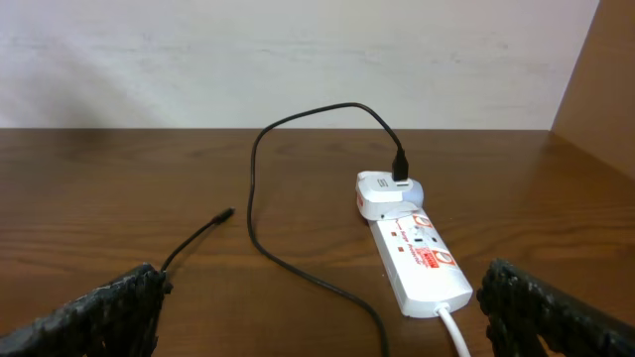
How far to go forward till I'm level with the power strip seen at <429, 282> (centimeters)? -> 14.1 centimeters more.
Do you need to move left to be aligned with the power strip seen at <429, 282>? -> nope
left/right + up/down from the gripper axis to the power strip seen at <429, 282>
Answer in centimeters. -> It's 9.7 centimeters to the right and 12.4 centimeters down in the gripper's frame.
